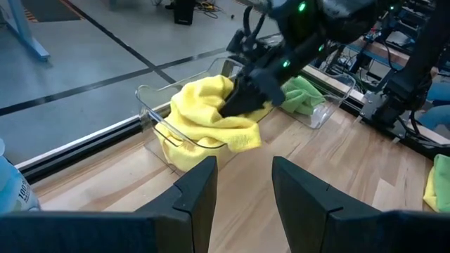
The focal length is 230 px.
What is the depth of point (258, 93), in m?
0.332
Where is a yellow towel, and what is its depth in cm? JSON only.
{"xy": [194, 117], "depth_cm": 33.6}
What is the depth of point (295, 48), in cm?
32.1
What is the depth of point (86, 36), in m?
2.392
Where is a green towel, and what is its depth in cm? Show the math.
Location: (304, 95)
Edges: (286, 110), (312, 85)
Apparent size = √((312 − 286)² + (110 − 85)²) = 36 px
True size ≈ 9.4 cm
Depth = focal length × true size ÷ apparent size = 230 × 9.4 ÷ 36 = 60.1 cm
